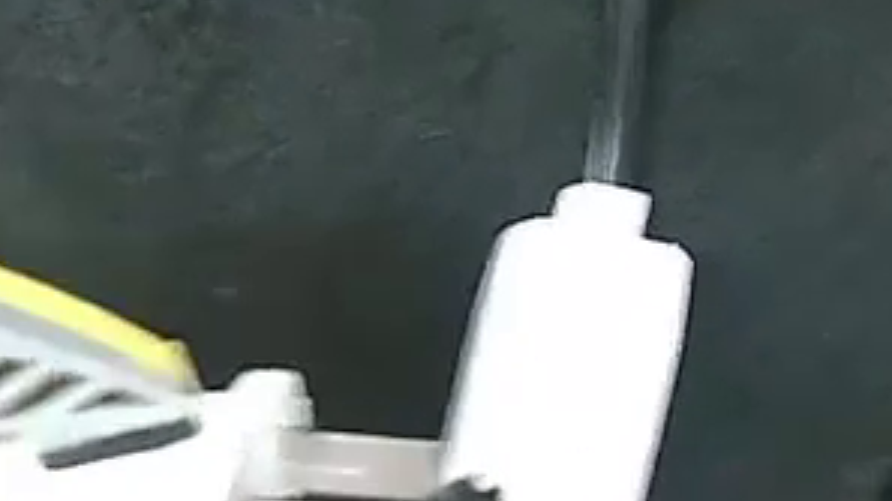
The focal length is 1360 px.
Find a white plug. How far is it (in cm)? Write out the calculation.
Location: (560, 403)
Edges: (465, 338), (670, 384)
Size in pixels = √((670 − 465)² + (384 − 338)²) = 210 px
Physical size ≈ 3.4 cm
Depth = focal length × physical size ÷ size in pixels = 1360 × 3.4 ÷ 210 = 22.0 cm
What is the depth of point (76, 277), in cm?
22.5
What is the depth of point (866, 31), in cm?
23.5
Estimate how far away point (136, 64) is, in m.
0.222
